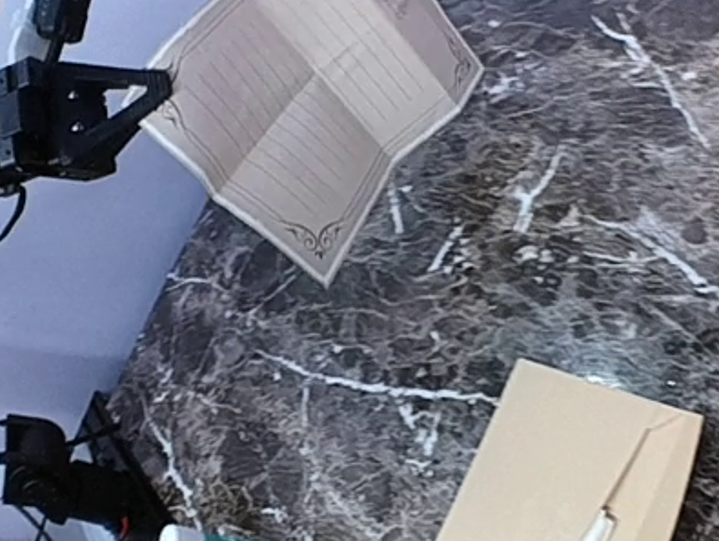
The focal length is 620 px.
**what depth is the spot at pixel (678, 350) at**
The depth is 11.5in.

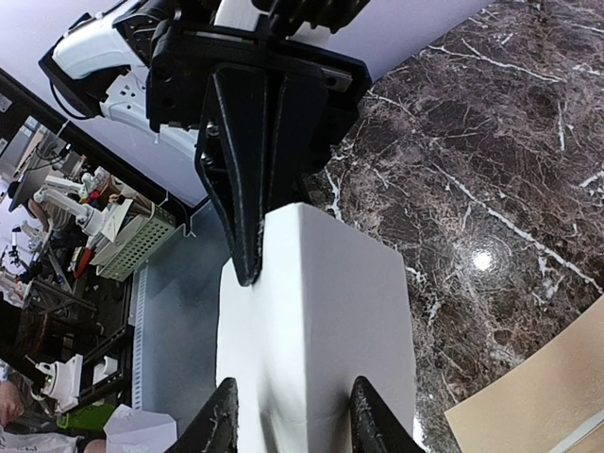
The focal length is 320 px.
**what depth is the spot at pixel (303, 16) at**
The depth is 3.6in.

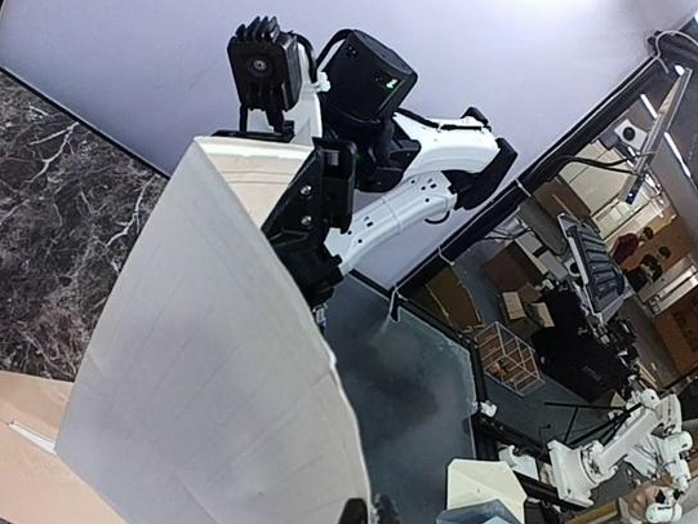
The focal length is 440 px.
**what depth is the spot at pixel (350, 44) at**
The depth is 11.9in.

